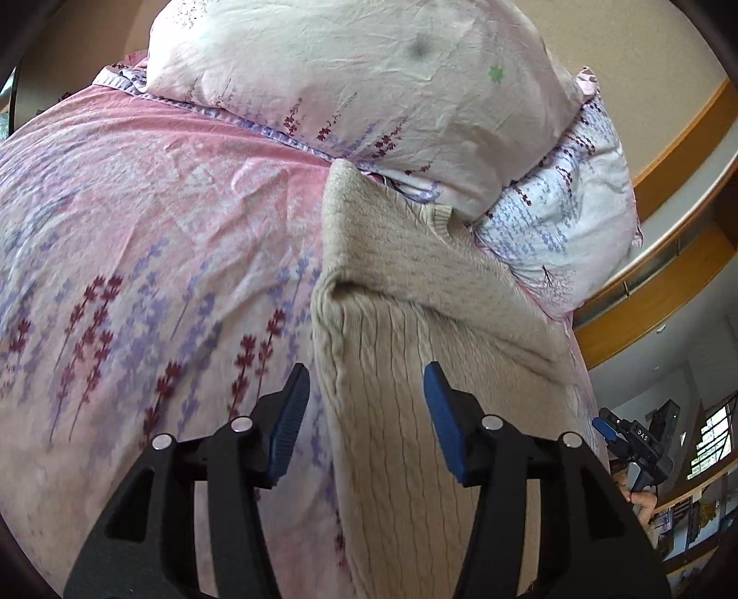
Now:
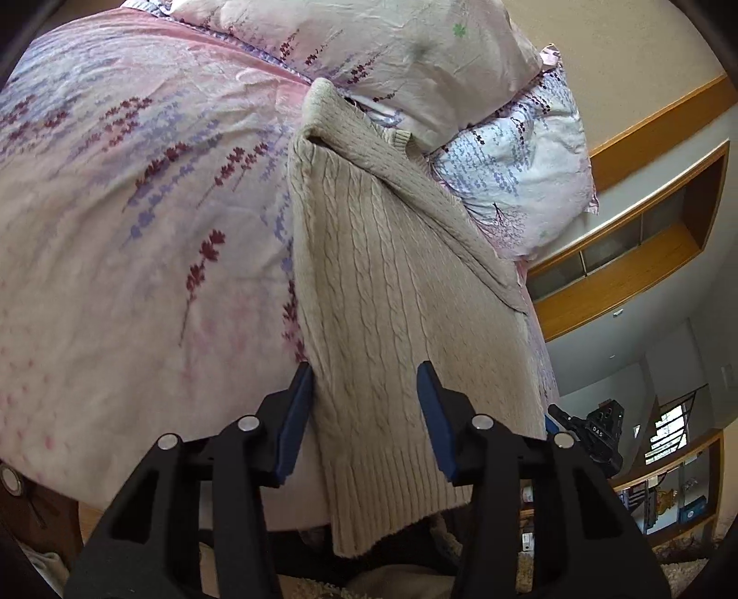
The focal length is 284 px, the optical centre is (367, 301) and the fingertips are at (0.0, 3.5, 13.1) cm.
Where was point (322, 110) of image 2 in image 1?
[347, 222]
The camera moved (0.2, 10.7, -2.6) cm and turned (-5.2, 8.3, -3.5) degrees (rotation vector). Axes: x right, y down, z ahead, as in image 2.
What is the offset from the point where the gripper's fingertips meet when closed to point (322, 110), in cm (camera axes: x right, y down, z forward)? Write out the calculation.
Match in image 1: (347, 222)
Lens distortion: too large to triangulate
Depth ≈ 23.7 cm
Right of the camera ≈ -4.5 cm
Down from the camera ≈ -19.2 cm
From the fingertips = (right, down, depth) - fingertips = (-4.5, -19.2, 23.7) - (0.0, 3.5, 13.1) = (-4.5, -22.7, 10.6) cm
Between the fingers? no
